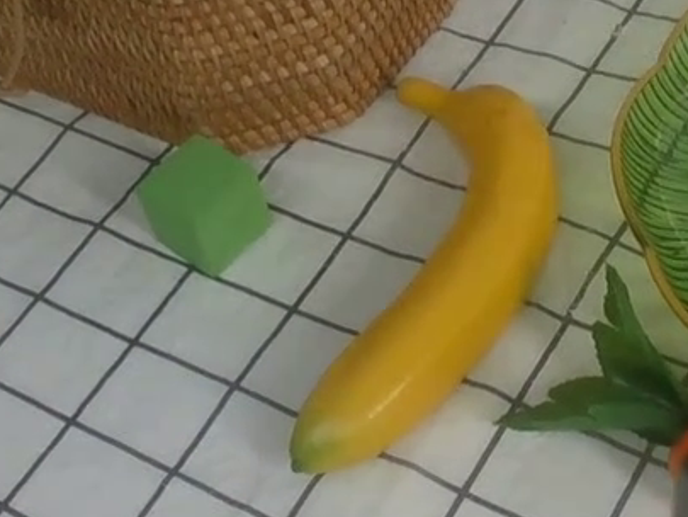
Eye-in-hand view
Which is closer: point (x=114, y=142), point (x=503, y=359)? point (x=503, y=359)
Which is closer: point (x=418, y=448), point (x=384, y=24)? point (x=418, y=448)
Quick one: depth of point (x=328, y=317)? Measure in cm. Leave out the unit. 58.9
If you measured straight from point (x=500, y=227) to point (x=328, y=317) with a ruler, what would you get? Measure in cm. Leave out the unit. 7.6
